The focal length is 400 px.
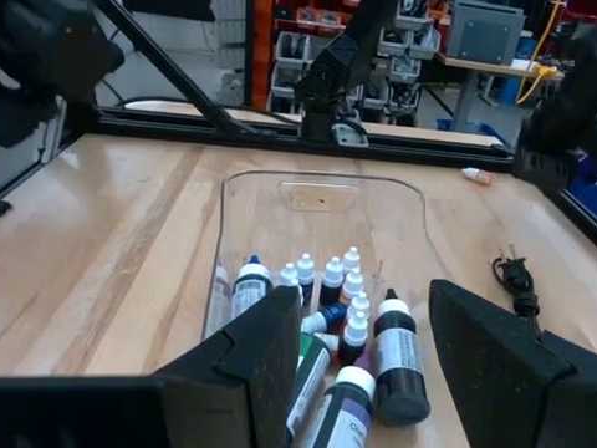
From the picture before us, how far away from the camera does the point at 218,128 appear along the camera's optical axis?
2.066 ft

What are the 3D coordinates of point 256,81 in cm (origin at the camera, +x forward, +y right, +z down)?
(244.5, -24.6, -85.4)

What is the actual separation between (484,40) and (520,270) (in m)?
2.009

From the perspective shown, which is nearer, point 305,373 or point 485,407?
point 485,407

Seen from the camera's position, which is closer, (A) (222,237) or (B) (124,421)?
(B) (124,421)

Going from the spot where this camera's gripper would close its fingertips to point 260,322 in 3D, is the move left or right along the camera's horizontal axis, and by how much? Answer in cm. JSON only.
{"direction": "left", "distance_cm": 2.6}

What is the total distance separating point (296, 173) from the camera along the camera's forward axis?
1.898ft

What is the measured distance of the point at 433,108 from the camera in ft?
11.324

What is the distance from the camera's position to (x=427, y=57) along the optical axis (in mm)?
1998

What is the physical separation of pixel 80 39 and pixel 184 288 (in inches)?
8.60

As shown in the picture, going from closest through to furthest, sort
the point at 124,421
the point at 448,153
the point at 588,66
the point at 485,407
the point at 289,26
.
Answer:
the point at 124,421 → the point at 485,407 → the point at 588,66 → the point at 448,153 → the point at 289,26

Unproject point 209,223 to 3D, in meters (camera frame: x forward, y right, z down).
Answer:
(0.453, -0.097, -0.001)

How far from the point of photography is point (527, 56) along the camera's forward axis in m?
2.134

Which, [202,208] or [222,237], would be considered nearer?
[222,237]

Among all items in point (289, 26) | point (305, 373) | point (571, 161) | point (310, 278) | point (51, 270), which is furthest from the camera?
point (289, 26)

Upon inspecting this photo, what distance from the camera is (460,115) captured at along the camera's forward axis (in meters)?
2.542

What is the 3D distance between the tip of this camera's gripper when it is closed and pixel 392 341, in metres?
0.186

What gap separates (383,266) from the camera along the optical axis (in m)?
0.414

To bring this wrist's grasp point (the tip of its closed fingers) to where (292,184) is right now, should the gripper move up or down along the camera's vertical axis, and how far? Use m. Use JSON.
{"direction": "up", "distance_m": 0.073}

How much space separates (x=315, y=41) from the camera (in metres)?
2.046

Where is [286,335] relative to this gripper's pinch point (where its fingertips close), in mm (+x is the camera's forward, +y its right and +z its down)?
(-25, -21, 3)

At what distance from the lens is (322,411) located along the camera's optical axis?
243 mm

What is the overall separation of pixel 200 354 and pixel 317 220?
1.359 ft

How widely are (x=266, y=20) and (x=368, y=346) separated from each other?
2.249 metres

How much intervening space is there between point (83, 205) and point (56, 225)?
0.042 meters

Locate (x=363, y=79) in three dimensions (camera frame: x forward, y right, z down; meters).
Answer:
(0.602, 0.099, -0.218)
